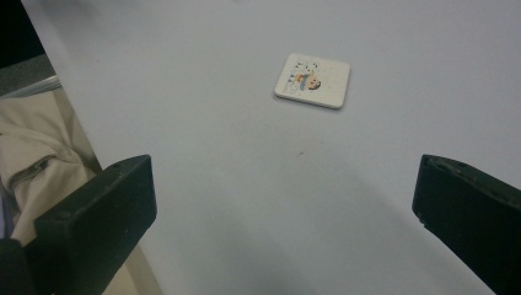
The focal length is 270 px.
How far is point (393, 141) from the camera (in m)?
0.20
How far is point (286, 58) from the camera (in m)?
0.26
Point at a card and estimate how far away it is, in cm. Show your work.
Position in the image: (313, 78)
Edges: (282, 74), (346, 86)
Size in the image = √((346 − 282)² + (86 − 74)²) = 65 px
Actual size ≈ 5.6 cm
Distance from the camera = focal length × actual size / size in the image = 270 × 5.6 / 65 = 23.3 cm
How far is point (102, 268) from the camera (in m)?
0.06
